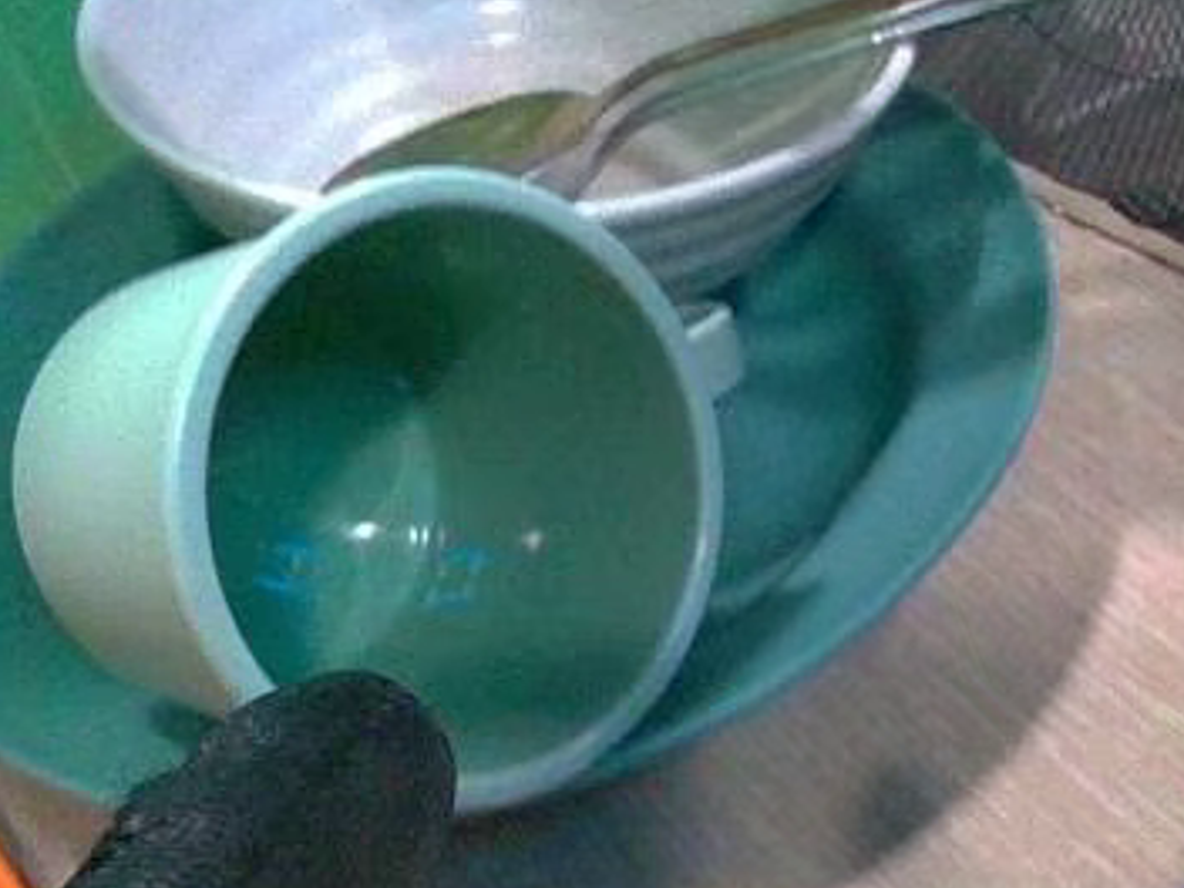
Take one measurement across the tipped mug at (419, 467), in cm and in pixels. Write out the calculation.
Physical span ≈ 9.8 cm
Opposite edges: (70, 333), (710, 580)
Span in pixels = √((710 - 70)² + (580 - 333)²) = 686 px
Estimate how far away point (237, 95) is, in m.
0.284
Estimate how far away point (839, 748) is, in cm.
22.5
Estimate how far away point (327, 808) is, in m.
0.078
